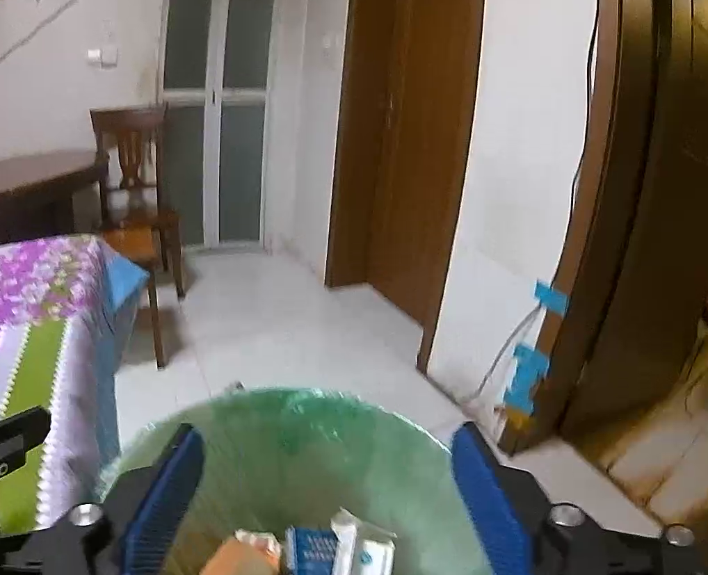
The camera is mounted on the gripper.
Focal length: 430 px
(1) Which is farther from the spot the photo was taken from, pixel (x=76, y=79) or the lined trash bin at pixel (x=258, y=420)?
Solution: Pixel (x=76, y=79)
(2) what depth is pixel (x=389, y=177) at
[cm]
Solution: About 208.6 cm
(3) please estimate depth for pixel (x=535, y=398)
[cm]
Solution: About 114.8 cm
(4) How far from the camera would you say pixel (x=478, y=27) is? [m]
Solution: About 1.160 m
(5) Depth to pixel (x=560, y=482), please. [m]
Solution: About 1.134 m
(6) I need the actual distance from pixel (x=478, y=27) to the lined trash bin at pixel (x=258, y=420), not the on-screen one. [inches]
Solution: About 53.4 in
